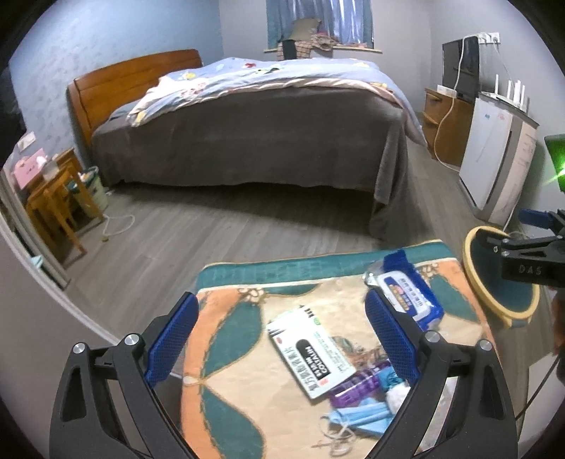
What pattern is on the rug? large leaf or petal shapes
If I'm looking through this camera, how far away is the bed at pixel (x=254, y=124)? Use a full sentence. Seen from the camera, the bed at pixel (x=254, y=124) lies at a depth of 69.0 cm.
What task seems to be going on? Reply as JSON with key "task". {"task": "picking up items from the floor"}
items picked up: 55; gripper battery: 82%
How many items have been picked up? 55 items
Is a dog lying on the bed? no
